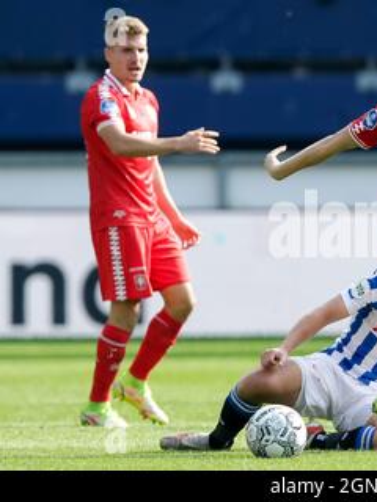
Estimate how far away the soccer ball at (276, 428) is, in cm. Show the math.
Edges: (245, 431), (307, 431)
Real span ≈ 22.8 cm
Span in the image = 307 - 245 = 62 px
Focal length ≈ 3680 px
Distance from the camera = focal length × real span / span in the image = 3680 × 22.8 / 62 = 1353.3 cm
